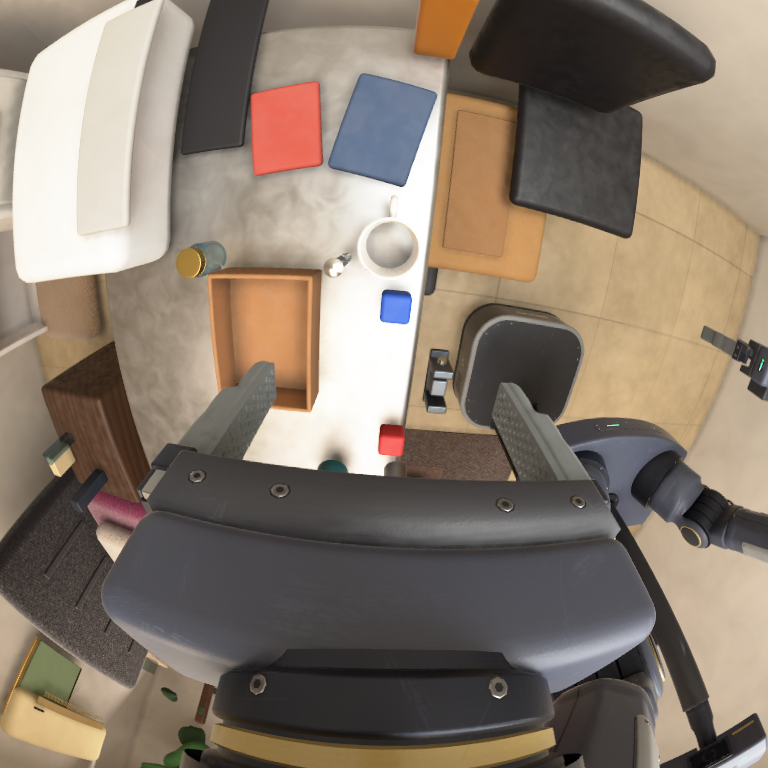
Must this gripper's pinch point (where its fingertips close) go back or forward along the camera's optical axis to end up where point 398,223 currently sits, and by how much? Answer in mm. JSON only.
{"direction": "forward", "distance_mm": 323}

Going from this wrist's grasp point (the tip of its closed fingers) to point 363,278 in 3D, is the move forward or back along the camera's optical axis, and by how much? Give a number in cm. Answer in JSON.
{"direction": "forward", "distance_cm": 39.1}

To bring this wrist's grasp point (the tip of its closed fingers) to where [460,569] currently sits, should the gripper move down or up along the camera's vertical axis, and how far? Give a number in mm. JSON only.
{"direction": "down", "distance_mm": 31}

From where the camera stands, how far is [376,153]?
43.6 centimetres

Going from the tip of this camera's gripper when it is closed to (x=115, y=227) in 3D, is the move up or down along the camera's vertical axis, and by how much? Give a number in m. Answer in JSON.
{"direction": "up", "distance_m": 0.220}

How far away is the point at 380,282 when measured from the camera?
55.7cm

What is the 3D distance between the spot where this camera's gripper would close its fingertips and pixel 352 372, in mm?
475

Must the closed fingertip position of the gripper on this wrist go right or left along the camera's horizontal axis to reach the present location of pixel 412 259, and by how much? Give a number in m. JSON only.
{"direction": "right", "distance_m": 0.042}

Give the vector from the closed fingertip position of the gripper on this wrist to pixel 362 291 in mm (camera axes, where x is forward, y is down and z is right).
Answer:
(401, -162, -39)

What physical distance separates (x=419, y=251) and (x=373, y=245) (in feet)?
0.370

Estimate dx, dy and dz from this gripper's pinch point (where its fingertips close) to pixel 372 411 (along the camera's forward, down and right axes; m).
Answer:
(0.508, 0.052, -0.025)

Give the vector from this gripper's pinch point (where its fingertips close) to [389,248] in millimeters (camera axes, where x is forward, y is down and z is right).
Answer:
(361, -226, 8)

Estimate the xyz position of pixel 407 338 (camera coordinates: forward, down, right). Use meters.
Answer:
(0.602, -0.082, 0.042)

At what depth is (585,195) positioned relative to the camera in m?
0.718

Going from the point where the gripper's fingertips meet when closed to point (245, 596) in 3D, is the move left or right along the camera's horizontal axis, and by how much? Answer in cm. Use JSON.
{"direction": "left", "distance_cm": 2.4}

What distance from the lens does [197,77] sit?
0.358m

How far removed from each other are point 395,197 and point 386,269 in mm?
127

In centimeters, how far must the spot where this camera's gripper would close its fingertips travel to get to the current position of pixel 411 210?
44.5

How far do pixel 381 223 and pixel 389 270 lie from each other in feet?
0.262

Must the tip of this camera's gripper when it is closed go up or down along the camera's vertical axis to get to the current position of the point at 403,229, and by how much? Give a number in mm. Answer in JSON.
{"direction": "up", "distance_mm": 255}
